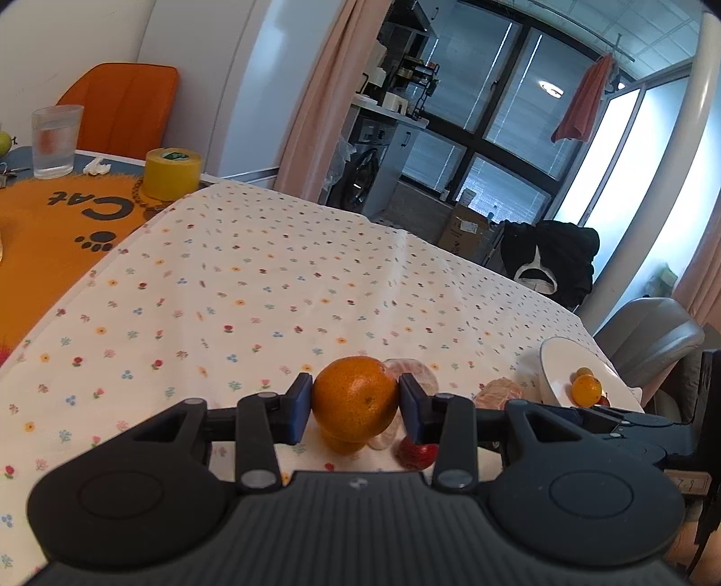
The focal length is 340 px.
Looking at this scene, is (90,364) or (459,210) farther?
(459,210)

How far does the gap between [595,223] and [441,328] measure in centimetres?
176.7

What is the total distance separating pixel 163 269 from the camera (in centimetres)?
24.1

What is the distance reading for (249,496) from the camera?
0.05 metres

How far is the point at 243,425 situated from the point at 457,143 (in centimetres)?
288.8

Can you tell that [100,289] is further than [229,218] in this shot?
No

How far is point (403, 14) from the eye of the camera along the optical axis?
1489mm

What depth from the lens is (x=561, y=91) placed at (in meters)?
1.94

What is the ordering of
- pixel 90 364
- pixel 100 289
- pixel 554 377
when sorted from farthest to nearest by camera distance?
pixel 554 377, pixel 100 289, pixel 90 364

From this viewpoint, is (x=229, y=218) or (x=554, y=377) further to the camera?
(x=229, y=218)

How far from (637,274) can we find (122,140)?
185.9 cm

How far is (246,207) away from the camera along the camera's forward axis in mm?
401

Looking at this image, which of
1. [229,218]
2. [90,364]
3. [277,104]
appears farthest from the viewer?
[277,104]

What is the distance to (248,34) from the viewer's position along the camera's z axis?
620 millimetres

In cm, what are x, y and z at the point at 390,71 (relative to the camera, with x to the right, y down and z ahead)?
(26.8, -187.7, 227.1)

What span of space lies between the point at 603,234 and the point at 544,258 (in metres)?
0.60

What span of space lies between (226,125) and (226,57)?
20.0 cm

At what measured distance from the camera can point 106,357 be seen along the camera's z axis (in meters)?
0.17

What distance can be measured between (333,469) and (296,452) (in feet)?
0.08

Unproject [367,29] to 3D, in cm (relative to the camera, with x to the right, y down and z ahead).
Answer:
(3.5, -97.3, 91.1)

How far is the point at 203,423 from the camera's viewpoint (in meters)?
0.08

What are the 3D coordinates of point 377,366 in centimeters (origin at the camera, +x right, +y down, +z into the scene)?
(0.9, 2.8, 14.4)

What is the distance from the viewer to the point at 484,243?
2.37 meters
